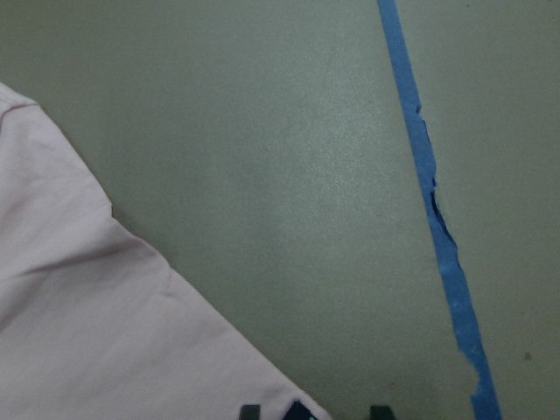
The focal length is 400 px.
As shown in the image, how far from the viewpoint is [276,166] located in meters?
0.195

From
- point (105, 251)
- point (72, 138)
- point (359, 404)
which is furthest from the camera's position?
point (72, 138)

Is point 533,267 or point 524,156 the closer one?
point 533,267

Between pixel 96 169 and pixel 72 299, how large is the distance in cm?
6.3

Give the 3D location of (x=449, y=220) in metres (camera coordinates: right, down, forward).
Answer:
(0.076, 0.005, 0.182)

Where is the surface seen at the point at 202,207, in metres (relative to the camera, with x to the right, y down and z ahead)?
(-0.036, 0.000, 0.188)

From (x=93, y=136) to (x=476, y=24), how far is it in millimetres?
216

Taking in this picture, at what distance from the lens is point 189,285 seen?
6.85 inches

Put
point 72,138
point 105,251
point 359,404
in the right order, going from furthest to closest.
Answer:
1. point 72,138
2. point 105,251
3. point 359,404

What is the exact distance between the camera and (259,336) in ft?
0.542

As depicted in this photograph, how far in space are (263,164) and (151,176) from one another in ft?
0.178

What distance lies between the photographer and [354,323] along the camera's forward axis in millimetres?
166

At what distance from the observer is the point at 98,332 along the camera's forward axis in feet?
0.550

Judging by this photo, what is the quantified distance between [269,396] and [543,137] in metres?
0.175

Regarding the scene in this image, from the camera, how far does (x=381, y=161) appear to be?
194mm

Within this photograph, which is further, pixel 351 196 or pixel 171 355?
pixel 351 196

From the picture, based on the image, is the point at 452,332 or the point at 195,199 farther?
the point at 195,199

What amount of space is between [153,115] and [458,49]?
16.6 cm

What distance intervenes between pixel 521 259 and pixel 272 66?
152mm

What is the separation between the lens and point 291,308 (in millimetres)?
169

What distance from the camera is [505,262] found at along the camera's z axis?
174 mm

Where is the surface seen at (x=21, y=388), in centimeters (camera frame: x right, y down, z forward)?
(-10.3, 7.1, 16.0)

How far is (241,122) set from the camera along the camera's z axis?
0.205 m
